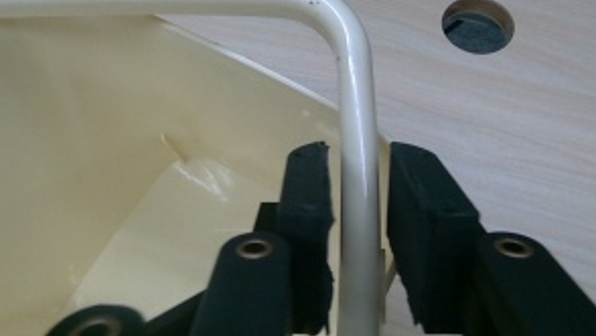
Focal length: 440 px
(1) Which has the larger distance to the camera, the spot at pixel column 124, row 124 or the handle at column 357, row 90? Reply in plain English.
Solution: I think the spot at pixel column 124, row 124.
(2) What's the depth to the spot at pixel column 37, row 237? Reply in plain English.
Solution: It's 0.226 m away.
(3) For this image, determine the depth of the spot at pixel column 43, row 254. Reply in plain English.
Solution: About 0.233 m from the camera.
